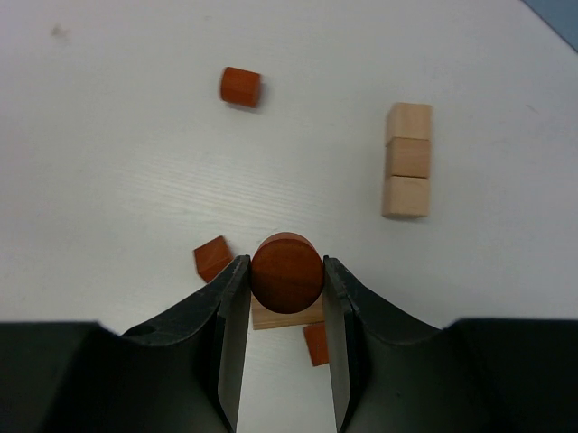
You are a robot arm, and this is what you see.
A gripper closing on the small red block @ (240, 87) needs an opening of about 3 cm.
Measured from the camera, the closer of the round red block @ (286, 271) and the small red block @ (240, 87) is the round red block.
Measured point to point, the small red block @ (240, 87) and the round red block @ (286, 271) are 20 cm apart.
